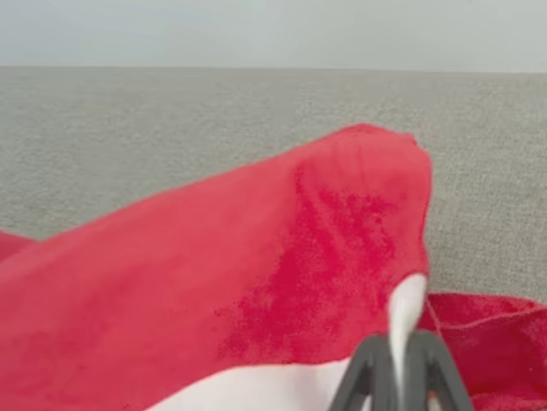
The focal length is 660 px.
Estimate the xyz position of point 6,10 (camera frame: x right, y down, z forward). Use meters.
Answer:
(-0.255, -0.187, 0.732)

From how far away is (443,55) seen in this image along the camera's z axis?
21.69 inches

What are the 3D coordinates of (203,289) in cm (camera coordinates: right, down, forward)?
(-1.5, 1.9, 14.9)

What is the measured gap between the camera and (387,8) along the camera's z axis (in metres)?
0.552

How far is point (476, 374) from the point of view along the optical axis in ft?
0.459

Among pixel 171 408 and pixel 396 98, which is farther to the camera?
pixel 396 98

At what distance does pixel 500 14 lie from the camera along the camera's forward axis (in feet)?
1.681

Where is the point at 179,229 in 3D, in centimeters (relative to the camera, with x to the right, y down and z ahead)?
(-2.1, 0.6, 16.0)

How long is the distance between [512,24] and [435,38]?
0.213 feet

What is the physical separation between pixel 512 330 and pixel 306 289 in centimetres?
4.7

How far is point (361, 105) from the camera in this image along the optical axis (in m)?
0.335

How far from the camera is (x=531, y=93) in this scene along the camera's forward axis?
32.2cm

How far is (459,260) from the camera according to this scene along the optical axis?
0.208m

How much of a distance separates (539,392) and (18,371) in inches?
4.53

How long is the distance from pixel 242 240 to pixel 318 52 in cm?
47.2

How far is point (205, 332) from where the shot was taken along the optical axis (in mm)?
144

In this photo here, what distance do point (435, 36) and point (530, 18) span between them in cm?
7.9

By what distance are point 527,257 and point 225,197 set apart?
101 millimetres

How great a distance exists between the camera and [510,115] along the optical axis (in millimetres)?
299
